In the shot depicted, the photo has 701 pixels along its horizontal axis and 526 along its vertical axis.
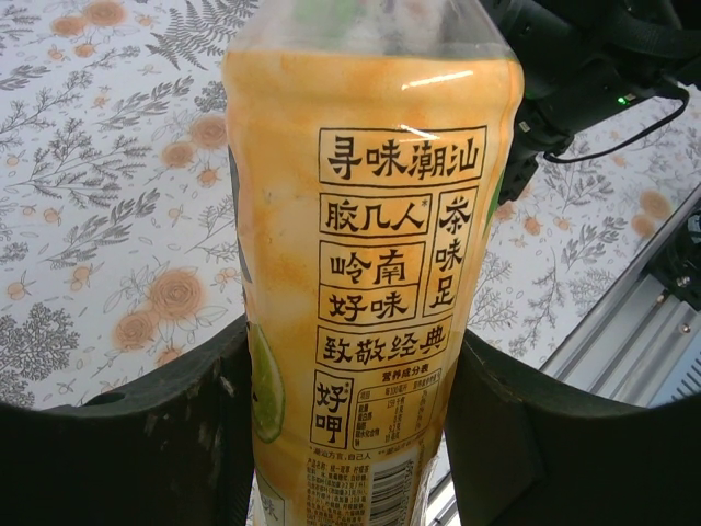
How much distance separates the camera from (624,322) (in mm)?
429

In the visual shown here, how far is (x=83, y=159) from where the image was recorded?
393 millimetres

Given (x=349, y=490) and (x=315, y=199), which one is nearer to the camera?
(x=315, y=199)

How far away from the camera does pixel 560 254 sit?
44.7cm

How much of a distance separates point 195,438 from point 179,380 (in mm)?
12

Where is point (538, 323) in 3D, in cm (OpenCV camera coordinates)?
(18.4, 5.8, 41.0)

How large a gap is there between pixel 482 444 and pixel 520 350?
335mm

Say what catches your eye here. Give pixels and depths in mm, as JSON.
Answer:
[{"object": "yellow bottle", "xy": [372, 219], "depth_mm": 80}]

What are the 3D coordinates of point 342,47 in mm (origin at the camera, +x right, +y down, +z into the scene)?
(-1, -36, 71)

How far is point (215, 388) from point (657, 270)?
0.512 m

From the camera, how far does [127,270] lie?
36.0cm

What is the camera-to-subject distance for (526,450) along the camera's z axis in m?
0.068

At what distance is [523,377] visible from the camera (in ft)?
0.287

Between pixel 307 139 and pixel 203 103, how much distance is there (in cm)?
41.7

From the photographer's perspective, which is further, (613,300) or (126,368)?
(613,300)

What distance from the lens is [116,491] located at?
58 millimetres

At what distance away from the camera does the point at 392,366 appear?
0.317 ft

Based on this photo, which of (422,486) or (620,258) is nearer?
(422,486)
